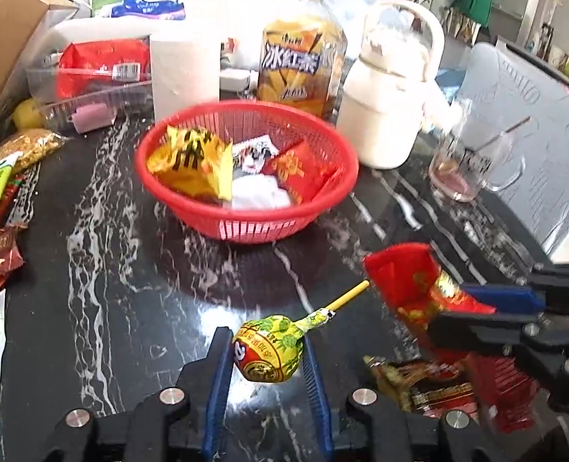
Q: Report the depth value at the lollipop near <271, 350>. Roughly is fine.
A: 103 millimetres
Q: Am I right that the surface at <419, 65> is closer to the camera than the surface at <465, 322>, or not? Answer yes or no.
A: no
Q: Between the black marble desk near <103, 268> and the small red packet near <296, 166>, which is at greater depth?
A: the small red packet
Q: How far would I have to move to get from the lollipop near <271, 350> to the white paper roll near <184, 70> in a straight line? Roughly is fine.
A: 279 millimetres
Q: Distance of the yellow snack bag near <190, 162> from the lens? Roughly is fine.
A: 226 millimetres
Q: depth from camera for the surface at <410, 318>
Roughly is fine.
A: 138 millimetres
Q: i need the depth for the cream kettle near <384, 115>
Roughly is fine.
A: 298 millimetres
